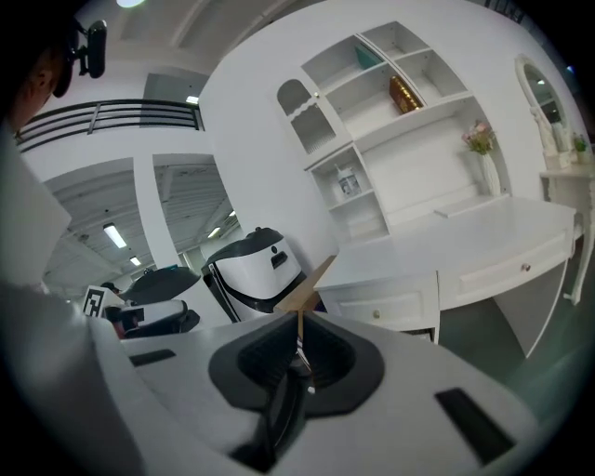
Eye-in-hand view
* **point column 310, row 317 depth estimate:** 94 millimeters
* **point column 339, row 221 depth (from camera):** 840 millimeters
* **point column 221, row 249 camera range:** 843 millimeters
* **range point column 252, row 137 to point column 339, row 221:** 1142 millimeters
